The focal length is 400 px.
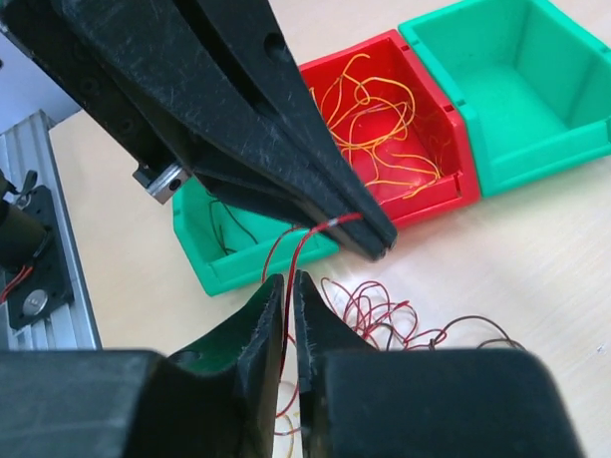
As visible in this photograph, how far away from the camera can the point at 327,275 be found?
0.346 m

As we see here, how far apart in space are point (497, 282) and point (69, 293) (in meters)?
0.410

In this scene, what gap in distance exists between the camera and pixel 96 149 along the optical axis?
53.9cm

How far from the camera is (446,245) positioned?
0.332 meters

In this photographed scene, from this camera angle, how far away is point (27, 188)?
522 millimetres

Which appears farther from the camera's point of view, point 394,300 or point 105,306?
point 105,306

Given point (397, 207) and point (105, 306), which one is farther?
point (105, 306)

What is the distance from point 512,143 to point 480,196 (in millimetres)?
87

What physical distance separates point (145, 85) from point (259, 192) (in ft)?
0.222

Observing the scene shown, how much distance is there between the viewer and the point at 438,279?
0.320 meters

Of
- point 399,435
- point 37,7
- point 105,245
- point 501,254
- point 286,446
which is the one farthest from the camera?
point 105,245

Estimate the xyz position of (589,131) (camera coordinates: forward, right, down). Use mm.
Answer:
(299, 217, -75)

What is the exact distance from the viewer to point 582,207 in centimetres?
31.8

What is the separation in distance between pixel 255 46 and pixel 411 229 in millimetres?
263

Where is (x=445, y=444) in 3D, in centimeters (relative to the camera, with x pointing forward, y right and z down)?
(2.9, 1.0, 1.6)

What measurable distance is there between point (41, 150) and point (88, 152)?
3.70 inches

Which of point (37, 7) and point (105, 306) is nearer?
point (37, 7)

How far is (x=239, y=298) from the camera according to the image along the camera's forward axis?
114 mm

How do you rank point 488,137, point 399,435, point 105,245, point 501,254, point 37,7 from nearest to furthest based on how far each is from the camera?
1. point 399,435
2. point 37,7
3. point 501,254
4. point 488,137
5. point 105,245

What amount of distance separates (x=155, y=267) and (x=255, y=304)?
1.058 ft

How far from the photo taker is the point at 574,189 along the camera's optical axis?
1.072ft

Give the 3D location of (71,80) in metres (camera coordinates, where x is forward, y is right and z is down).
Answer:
(0.113, -0.068, -0.043)

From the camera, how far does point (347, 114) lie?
1.392 feet
